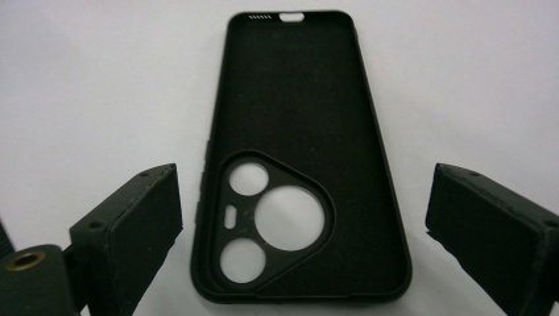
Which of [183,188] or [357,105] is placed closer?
[183,188]

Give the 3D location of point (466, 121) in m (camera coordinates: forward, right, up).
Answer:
(0.143, 0.094, 0.018)

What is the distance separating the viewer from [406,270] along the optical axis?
107 millimetres

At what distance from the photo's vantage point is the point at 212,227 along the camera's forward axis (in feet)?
0.39

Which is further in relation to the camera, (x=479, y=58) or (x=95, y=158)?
(x=479, y=58)

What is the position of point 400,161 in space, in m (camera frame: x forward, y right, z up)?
(0.133, 0.056, -0.002)

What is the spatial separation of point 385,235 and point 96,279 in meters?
0.10

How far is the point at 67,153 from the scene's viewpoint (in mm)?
141

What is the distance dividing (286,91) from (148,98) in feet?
0.25

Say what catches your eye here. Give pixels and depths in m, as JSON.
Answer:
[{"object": "black soft rubber phone case", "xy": [299, 158], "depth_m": 0.135}]

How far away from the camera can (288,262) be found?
112 millimetres

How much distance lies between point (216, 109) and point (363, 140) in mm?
76

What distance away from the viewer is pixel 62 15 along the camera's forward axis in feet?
0.66

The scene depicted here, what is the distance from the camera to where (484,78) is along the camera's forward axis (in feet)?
0.52

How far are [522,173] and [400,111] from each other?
0.06m

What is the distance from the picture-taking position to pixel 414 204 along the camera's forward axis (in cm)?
12.2

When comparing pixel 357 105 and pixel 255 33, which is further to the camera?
pixel 255 33

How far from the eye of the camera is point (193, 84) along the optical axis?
161 mm
